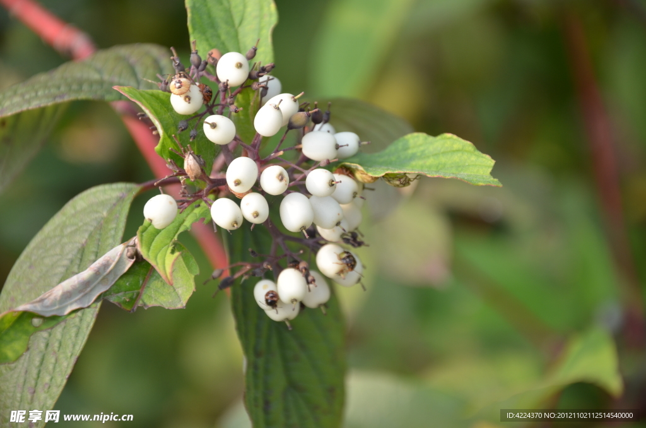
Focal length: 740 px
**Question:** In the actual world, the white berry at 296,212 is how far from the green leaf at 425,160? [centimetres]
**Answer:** 2.8cm.

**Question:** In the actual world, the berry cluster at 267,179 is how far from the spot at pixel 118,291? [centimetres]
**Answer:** 3.7cm.

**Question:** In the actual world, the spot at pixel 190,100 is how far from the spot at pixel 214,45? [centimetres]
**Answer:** 2.4cm.

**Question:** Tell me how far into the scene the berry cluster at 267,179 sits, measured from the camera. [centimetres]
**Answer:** 14.3cm.

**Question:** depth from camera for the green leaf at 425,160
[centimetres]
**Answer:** 14.6cm.

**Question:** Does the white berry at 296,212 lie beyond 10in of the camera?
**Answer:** No.

